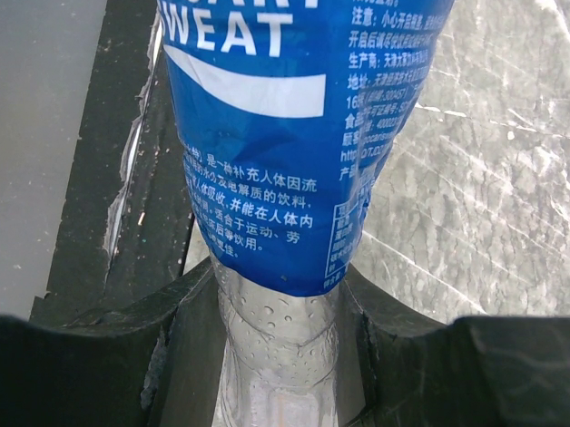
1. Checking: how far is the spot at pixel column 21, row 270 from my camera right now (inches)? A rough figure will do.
roughly 13 inches
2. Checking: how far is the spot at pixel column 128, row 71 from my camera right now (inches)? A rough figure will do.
roughly 12 inches
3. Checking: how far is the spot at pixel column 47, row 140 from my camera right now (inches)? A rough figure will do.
roughly 13 inches
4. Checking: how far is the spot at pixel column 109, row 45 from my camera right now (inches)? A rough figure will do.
roughly 13 inches
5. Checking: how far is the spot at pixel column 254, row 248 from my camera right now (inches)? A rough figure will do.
roughly 3 inches
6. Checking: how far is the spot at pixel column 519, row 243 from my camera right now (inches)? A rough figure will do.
roughly 12 inches
